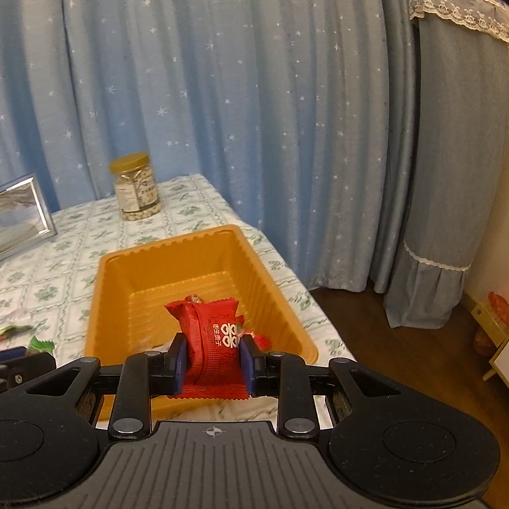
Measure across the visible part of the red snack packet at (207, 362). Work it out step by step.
True span ≈ 4.8 cm
Endpoints: (201, 303), (211, 397)
Span in pixels = √((211 − 201)² + (397 − 303)²) = 95 px
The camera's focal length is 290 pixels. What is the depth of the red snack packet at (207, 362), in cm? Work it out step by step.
Depth = focal length × true span ÷ span in pixels = 290 × 4.8 ÷ 95 = 14.7 cm
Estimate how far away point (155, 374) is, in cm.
9.2
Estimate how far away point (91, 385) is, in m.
0.07
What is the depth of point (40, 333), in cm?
39.7
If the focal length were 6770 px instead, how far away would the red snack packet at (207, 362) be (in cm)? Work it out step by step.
Depth = focal length × true span ÷ span in pixels = 6770 × 4.8 ÷ 95 = 342.1 cm
